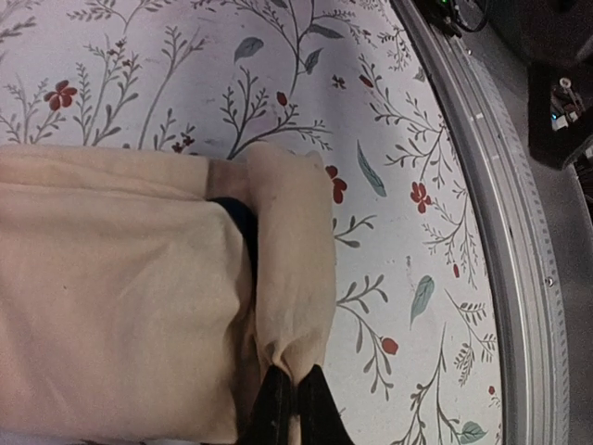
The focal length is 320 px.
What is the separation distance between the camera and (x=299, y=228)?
0.094 m

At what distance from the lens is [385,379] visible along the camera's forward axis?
0.123 metres

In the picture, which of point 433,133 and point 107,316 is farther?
point 433,133

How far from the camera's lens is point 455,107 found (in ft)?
0.806

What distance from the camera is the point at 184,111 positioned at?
11.9 cm

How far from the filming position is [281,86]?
0.147 metres

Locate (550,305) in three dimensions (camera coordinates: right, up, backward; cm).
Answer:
(24.7, -8.4, -22.6)

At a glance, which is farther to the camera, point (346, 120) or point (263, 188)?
point (346, 120)

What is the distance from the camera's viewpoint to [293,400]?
0.078m

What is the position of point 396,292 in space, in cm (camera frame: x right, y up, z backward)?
(4.8, -3.5, -14.0)

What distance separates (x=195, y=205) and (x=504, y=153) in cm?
30.1

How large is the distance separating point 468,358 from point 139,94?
21.5 cm

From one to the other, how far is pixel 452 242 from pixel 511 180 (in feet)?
0.487

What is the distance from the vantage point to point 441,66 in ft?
0.840

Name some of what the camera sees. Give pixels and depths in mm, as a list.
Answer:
- beige underwear (119, 307): 77 mm

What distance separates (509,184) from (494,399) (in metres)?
0.190

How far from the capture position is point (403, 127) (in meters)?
0.185
